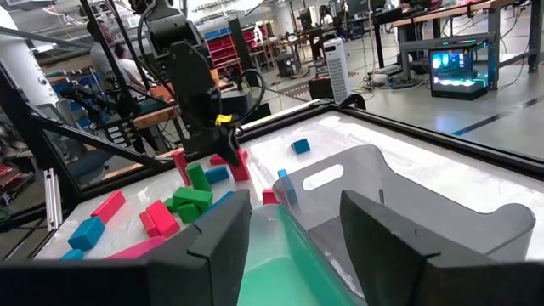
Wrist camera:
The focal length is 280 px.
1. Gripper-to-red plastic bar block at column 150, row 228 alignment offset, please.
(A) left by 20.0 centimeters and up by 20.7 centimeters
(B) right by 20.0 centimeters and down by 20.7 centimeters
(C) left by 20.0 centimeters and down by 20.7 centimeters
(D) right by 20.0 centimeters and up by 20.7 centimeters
(C) left by 20.0 centimeters and down by 20.7 centimeters
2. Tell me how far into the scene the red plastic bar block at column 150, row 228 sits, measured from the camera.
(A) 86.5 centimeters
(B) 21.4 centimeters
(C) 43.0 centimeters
(C) 43.0 centimeters
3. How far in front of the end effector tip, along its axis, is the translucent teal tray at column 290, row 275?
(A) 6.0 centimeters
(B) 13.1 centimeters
(B) 13.1 centimeters
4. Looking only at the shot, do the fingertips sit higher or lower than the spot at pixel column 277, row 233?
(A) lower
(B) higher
(B) higher
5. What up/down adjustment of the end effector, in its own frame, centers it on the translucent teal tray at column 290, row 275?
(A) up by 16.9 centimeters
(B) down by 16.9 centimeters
(B) down by 16.9 centimeters
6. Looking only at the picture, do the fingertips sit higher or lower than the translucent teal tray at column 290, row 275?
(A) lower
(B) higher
(B) higher
